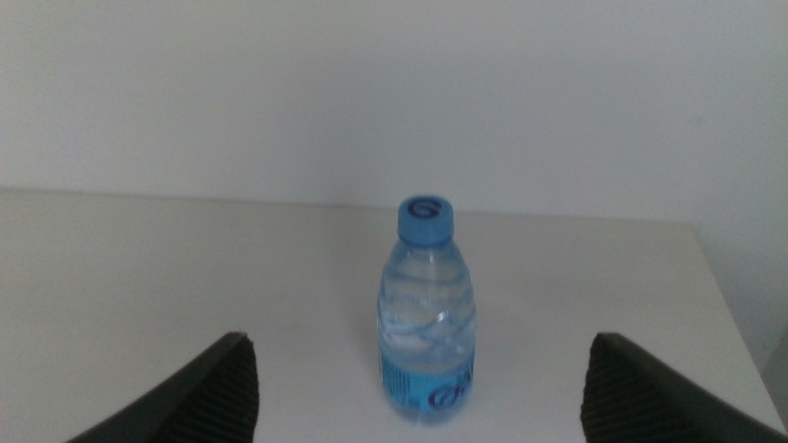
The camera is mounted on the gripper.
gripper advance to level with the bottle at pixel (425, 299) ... 0.186 metres.
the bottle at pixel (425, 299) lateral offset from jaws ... 0.011 metres right.
